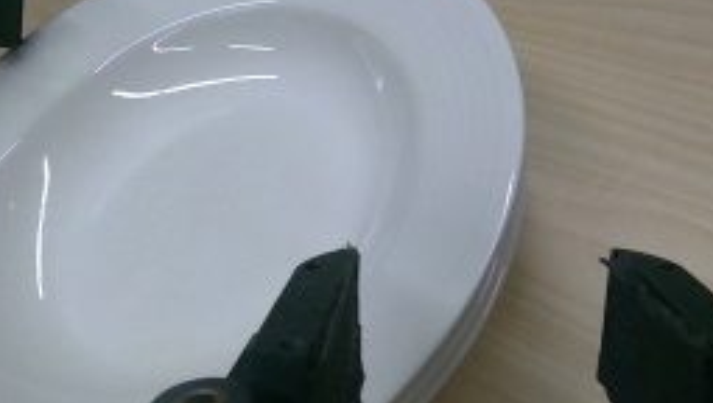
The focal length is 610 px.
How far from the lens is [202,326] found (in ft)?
0.660

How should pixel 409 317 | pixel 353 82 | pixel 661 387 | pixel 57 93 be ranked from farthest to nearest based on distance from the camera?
pixel 57 93 > pixel 353 82 > pixel 409 317 > pixel 661 387

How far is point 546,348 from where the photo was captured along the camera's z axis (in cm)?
16.8

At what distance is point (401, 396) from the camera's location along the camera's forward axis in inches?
5.14

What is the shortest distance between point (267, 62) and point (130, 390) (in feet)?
0.416

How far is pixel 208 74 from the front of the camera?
0.813 feet

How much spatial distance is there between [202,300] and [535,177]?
0.392 feet

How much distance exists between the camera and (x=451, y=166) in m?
0.168

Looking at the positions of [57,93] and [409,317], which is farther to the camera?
[57,93]

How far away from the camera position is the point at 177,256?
0.728 feet

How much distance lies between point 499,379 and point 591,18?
153 mm

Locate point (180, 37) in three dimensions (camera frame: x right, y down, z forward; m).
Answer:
(-0.066, -0.062, 0.247)

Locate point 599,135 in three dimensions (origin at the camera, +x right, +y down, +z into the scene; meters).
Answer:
(0.085, -0.023, 0.206)

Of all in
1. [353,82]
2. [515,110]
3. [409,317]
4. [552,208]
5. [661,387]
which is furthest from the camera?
[353,82]

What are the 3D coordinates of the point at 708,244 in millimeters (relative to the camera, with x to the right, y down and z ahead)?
(105, 13, 170)

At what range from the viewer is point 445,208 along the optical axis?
0.528ft

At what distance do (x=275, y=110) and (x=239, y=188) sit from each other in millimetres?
35

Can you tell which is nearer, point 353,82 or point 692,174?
point 692,174

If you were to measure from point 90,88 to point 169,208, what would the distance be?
5.7cm

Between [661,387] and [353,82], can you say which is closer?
[661,387]

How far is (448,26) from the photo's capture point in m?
0.195

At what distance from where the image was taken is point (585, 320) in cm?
16.9

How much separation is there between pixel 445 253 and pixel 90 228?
0.148 metres
